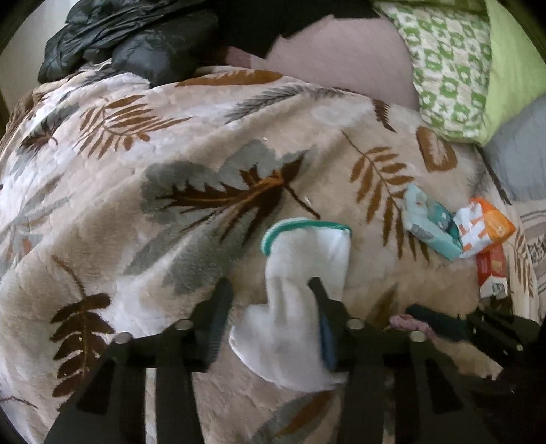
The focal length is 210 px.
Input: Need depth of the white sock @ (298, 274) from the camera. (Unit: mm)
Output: 113 millimeters
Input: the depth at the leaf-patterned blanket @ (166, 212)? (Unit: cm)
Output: 13.7 centimeters
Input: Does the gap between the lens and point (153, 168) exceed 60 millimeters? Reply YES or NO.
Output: YES
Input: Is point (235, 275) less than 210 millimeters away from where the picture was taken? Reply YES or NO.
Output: YES
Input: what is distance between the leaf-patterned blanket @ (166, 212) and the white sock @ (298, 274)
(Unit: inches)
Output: 3.9 inches
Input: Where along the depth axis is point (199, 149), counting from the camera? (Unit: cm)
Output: 15.9 centimeters
